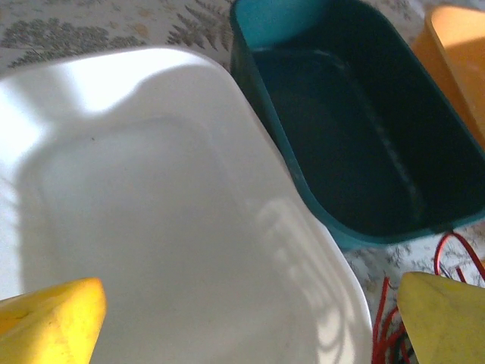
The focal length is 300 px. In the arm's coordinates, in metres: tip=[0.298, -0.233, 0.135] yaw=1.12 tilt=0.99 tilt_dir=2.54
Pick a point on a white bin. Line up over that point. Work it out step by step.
White bin: pixel (151, 189)
Going straight down, the gripper lands at: (212, 323)
Offset right in the image ≈ -0.050 m
Offset up in the image ≈ 0.092 m
Image right, in the arm's axes = (cos(yaw), sin(yaw)) = (cos(1.12), sin(1.12)) = (0.436, 0.900)
Image up, in the arm's axes = (-sin(yaw), cos(yaw)) = (-0.900, 0.436)
Move = offset right × image right + offset up × image up = -0.050 × (0.436, 0.900) + 0.092 × (-0.900, 0.436) = (-0.105, -0.005) m
Target = tip + move = (0.298, -0.233) + (-0.105, -0.005) = (0.193, -0.238) m
Length of the move = √((-0.105)² + (-0.005)²) = 0.105 m
Lined up already (within 0.02 m)? 0.105 ≥ 0.02, so no
